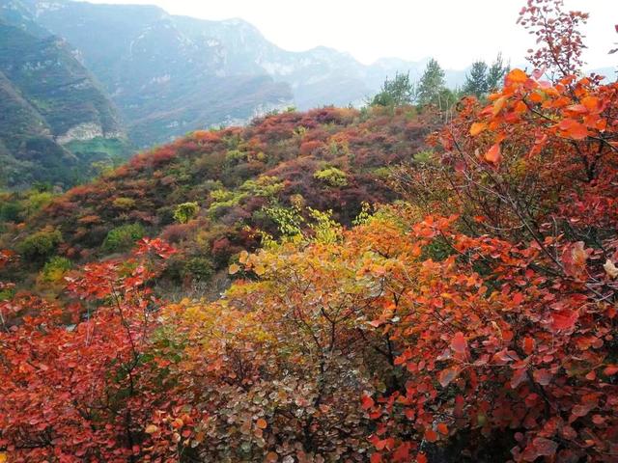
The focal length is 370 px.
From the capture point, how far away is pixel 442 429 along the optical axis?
62.1 inches

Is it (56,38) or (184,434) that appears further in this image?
(56,38)

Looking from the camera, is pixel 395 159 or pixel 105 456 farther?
pixel 395 159

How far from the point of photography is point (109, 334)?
3229mm

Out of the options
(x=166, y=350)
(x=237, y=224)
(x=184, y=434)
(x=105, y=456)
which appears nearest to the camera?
(x=184, y=434)

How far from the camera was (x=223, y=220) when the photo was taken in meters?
10.9

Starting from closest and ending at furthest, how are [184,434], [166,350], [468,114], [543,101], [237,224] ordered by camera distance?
1. [543,101]
2. [184,434]
3. [166,350]
4. [468,114]
5. [237,224]

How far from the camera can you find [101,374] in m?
2.83

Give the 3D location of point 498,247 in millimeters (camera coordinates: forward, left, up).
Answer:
(2021, -1029, -86)

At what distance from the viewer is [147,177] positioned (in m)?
15.3

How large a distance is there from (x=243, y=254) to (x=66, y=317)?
763cm

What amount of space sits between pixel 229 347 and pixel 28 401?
147cm

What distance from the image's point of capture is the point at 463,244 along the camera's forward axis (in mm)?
2055

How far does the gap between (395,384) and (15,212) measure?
1735 cm

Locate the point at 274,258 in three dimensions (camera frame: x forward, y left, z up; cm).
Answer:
(264, 24, -19)

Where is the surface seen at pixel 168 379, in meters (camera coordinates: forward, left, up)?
(3.07, 1.16, -1.22)

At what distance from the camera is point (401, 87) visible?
92.4 feet

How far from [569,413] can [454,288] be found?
81 cm

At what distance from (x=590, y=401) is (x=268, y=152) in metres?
14.8

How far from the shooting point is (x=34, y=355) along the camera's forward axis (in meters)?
3.16

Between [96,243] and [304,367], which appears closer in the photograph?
[304,367]

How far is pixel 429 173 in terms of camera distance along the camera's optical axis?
4.16m

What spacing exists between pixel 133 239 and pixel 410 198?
985 centimetres
